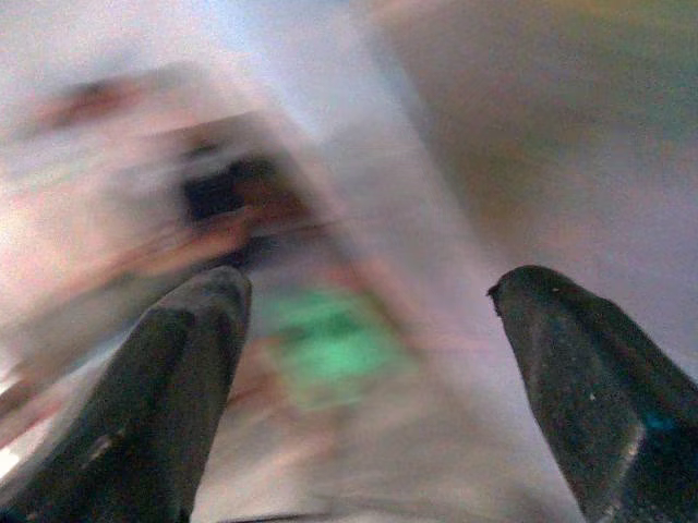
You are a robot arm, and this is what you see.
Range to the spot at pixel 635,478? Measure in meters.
0.060 meters.
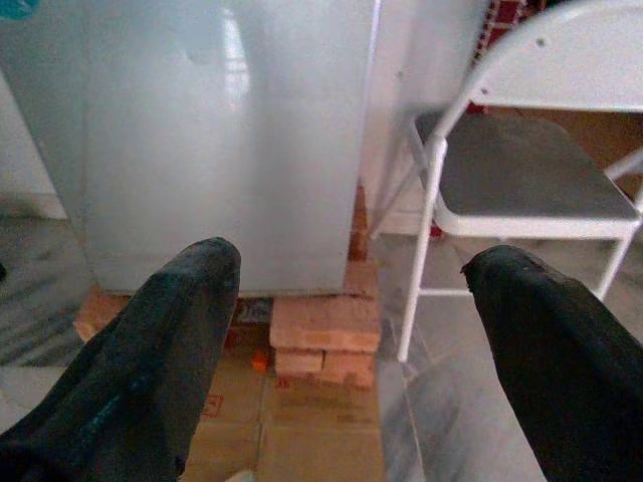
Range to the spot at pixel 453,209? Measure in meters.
0.694 meters.
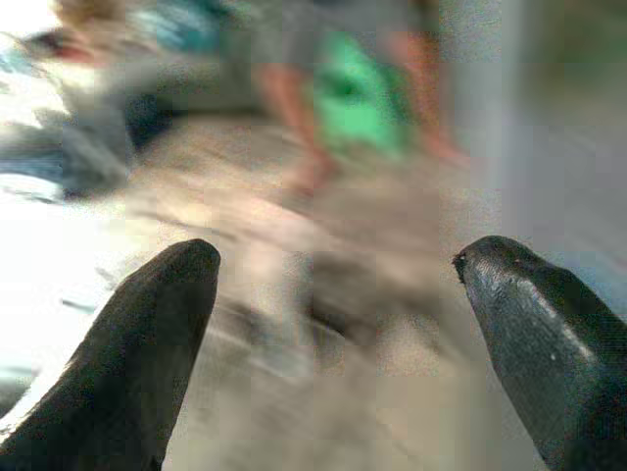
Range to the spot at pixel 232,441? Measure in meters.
0.902 meters.
